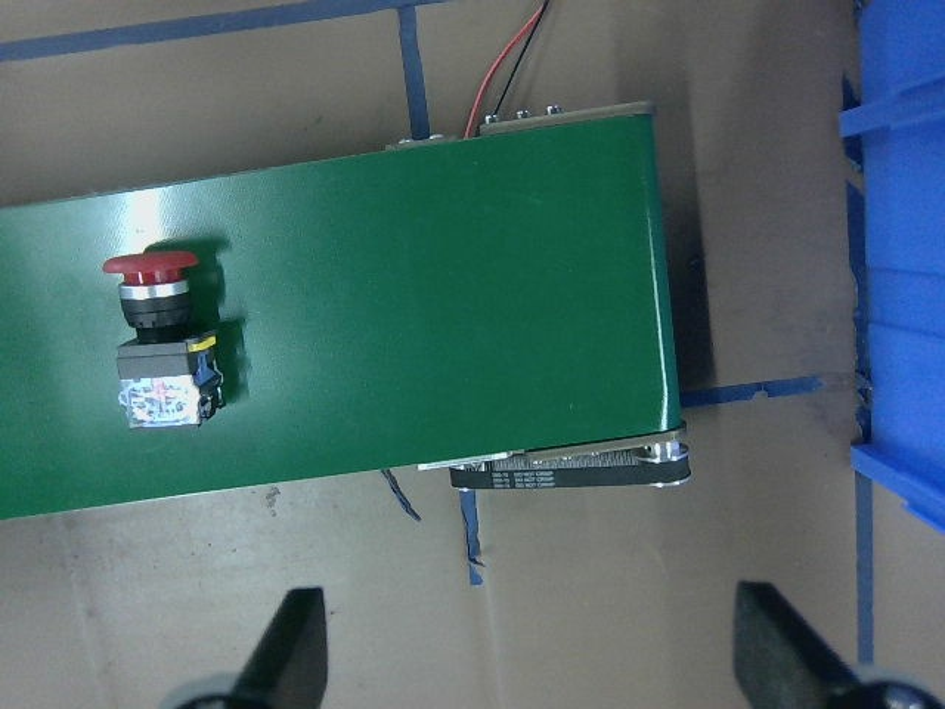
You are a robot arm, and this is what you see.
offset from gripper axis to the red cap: 6.1 inches to the left; 3.2 inches up
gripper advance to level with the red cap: 6.1 inches
